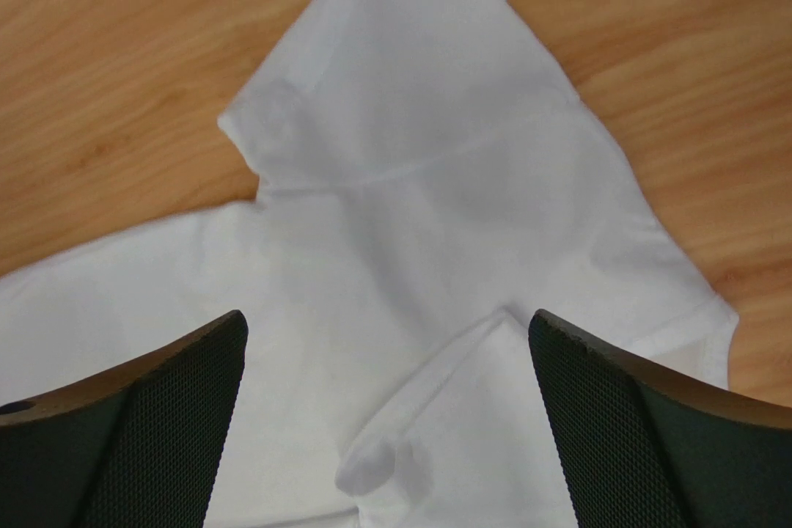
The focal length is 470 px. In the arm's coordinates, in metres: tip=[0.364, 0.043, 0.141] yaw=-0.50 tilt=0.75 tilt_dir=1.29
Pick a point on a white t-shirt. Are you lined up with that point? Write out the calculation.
White t-shirt: at (448, 215)
Spot straight below the gripper: (436, 258)
Error right in the image: about 0.007 m
Error up in the image: about 0.025 m
Image right, in the arm's axes = (cos(yaw), sin(yaw)) = (cos(-0.50), sin(-0.50)) = (0.878, -0.479)
Image up, in the arm's axes = (-sin(yaw), cos(yaw)) = (0.479, 0.878)
Move = error right * image right + error up * image up = 0.007 * (0.878, -0.479) + 0.025 * (0.479, 0.878) = (0.018, 0.019) m
New position = tip + move = (0.364, 0.043) + (0.018, 0.019) = (0.382, 0.062) m
Length of the move = sqrt(0.018^2 + 0.019^2) = 0.026 m
Lined up (within 0.02 m)? 0.026 >= 0.02, so no
